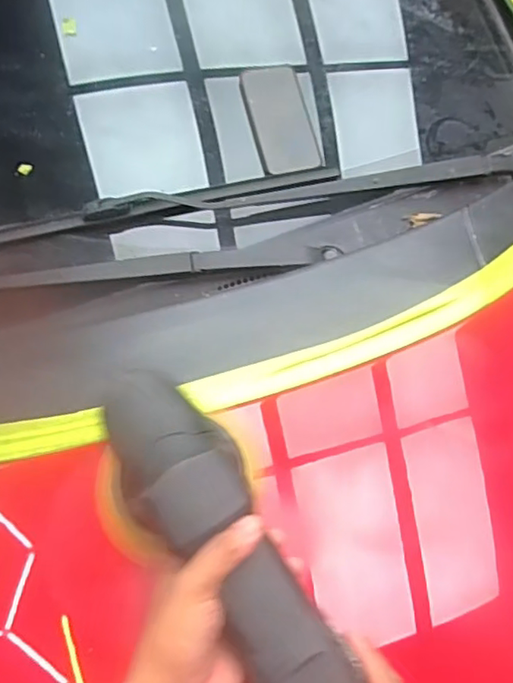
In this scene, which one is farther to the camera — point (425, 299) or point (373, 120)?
point (373, 120)

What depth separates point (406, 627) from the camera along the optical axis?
52.39 inches

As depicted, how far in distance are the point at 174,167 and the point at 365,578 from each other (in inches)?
62.47

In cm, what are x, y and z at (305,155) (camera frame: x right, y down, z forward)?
(6.6, -24.8, 79.9)

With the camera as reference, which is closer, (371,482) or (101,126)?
(371,482)

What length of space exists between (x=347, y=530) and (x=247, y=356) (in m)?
0.993

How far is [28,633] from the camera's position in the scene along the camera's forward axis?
5.032 ft

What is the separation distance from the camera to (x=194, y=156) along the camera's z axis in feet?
7.378

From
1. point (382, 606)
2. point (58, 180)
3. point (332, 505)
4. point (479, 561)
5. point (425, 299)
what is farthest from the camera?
point (332, 505)

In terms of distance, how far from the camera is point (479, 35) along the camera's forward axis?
924 mm

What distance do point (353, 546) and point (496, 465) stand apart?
552 mm

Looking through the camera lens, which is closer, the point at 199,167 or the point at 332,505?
the point at 332,505

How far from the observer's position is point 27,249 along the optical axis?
761 millimetres

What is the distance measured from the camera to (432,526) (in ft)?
4.423

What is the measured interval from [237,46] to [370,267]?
7.501 feet

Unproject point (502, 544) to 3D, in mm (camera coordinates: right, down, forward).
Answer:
(418, 345, 992)

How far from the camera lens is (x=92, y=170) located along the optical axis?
2.218 metres

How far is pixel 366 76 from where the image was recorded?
6.471 ft

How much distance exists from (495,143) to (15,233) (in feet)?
2.213

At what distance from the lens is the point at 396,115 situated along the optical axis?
1.962 m

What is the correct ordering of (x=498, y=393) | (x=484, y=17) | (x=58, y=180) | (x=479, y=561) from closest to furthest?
1. (x=58, y=180)
2. (x=484, y=17)
3. (x=498, y=393)
4. (x=479, y=561)

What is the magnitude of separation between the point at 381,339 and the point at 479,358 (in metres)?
0.549

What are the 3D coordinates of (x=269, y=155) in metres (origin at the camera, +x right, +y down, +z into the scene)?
(0.018, -0.250, 0.803)
